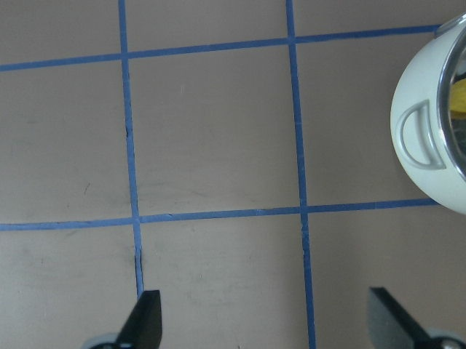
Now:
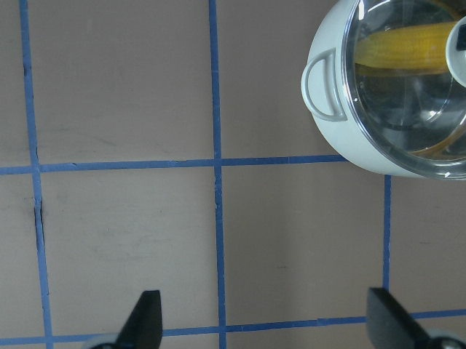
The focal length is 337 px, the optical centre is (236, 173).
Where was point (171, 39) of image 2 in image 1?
[256, 96]
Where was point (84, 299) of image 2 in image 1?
[179, 344]
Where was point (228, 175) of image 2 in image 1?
[314, 222]
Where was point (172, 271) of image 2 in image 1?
[262, 318]
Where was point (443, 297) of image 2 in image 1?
out of view
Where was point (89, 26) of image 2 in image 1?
[182, 90]
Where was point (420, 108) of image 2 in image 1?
out of view
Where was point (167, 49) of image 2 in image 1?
[253, 105]
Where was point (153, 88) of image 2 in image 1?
[241, 142]
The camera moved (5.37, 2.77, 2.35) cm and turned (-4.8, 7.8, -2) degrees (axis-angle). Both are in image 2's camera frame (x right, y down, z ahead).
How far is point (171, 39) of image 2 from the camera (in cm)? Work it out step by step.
Same point in image 1: (256, 96)
Lens distortion: small
Corrected for the turn = (256, 96) rotated by (4.8, -7.8, 2) degrees = (213, 66)
Parallax in x = 213 − 171 = 42 px
Pixels from centre = 213 − 236 = -23 px
Depth = (focal length × move right − pixels from centre × move ahead) ÷ parallax = (337 × 5.37 − (-23) × 2.35) ÷ 42 = (1809.69 − (-54.05)) ÷ 42 = 1863.74 ÷ 42 = 44.4 cm
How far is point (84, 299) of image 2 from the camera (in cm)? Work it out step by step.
Same point in image 1: (179, 344)
Lens distortion: small
Corrected for the turn = (179, 344) rotated by (4.8, -7.8, 2) degrees = (128, 312)
Parallax in x = 128 − 84 = 44 px
Pixels from centre = 128 − 236 = -108 px
Depth = (focal length × move right − pixels from centre × move ahead) ÷ parallax = (337 × 5.37 − (-108) × 2.35) ÷ 44 = (1809.69 − (-253.8)) ÷ 44 = 2063.49 ÷ 44 = 46.9 cm
